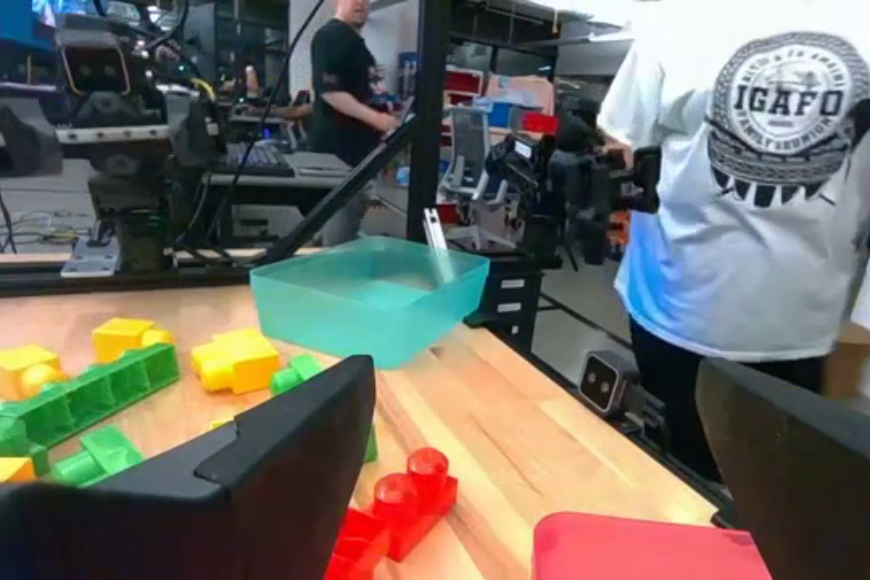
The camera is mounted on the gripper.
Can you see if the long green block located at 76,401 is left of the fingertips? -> yes
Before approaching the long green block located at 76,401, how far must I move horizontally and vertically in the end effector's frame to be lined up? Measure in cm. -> left 29.7 cm, down 13.4 cm
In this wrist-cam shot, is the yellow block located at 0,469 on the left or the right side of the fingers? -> left
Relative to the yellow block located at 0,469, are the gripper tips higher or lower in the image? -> higher
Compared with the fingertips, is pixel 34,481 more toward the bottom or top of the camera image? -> bottom
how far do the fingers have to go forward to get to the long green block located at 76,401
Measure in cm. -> around 21.0 cm
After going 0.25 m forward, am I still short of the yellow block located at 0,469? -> no
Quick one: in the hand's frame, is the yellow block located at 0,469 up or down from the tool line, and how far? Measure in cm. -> down 12.9 cm
